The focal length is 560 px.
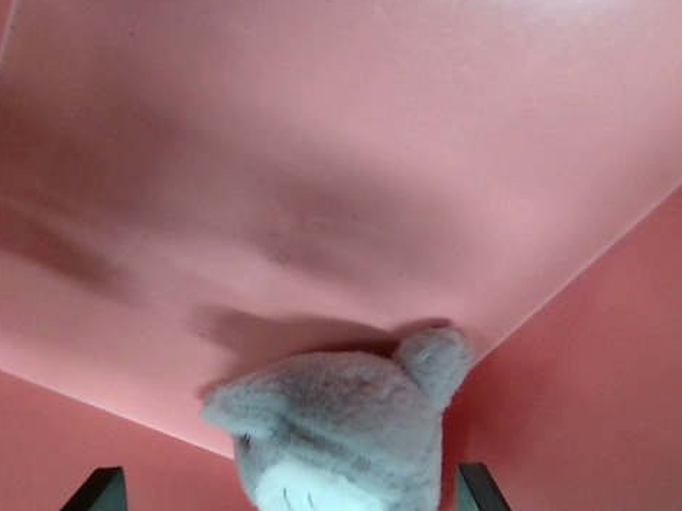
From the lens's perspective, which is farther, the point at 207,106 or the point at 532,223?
the point at 532,223

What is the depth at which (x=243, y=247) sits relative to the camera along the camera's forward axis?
0.708ft

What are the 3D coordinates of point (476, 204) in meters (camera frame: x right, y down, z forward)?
(0.049, -0.018, 0.203)

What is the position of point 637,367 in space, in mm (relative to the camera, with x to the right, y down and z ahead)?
(97, 37, 183)

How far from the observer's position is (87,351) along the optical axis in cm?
25.1

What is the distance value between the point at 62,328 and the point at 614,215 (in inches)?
9.07

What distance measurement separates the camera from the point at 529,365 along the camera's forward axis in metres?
0.22

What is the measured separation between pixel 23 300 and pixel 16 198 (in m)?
0.05

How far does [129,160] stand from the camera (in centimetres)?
19.5

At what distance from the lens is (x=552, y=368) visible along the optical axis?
214 mm

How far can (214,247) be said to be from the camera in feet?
0.71

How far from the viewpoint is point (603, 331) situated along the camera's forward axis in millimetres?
201

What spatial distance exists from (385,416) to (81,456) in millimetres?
154

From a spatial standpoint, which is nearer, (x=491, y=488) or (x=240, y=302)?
(x=491, y=488)

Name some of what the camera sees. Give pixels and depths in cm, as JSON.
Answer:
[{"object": "pink bin", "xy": [296, 139], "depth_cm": 19.0}]

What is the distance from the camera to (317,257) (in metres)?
0.22

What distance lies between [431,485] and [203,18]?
17.8 cm

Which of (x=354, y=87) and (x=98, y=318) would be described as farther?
(x=98, y=318)
